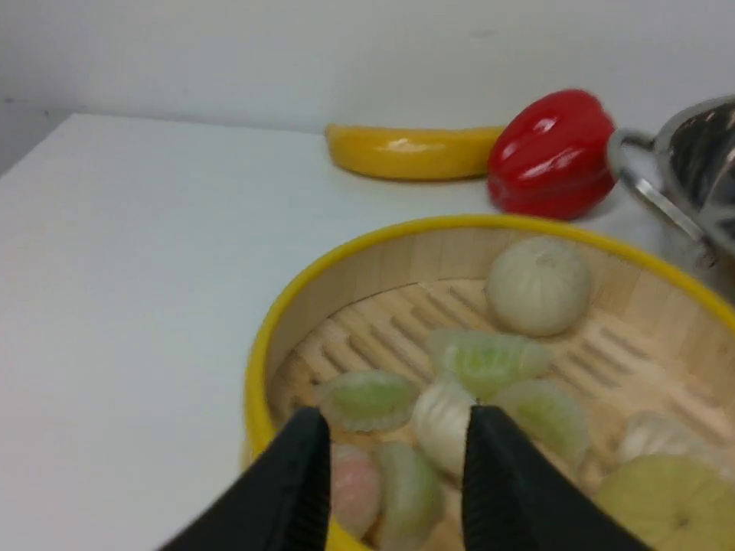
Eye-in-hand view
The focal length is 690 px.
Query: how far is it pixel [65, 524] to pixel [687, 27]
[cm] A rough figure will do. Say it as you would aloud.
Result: fifty centimetres
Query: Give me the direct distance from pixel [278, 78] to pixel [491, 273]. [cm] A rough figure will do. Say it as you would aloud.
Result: twenty-eight centimetres
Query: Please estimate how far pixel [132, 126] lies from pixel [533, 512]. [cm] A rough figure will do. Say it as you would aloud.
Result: fifty-three centimetres
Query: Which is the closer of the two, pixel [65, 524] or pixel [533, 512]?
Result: pixel [533, 512]
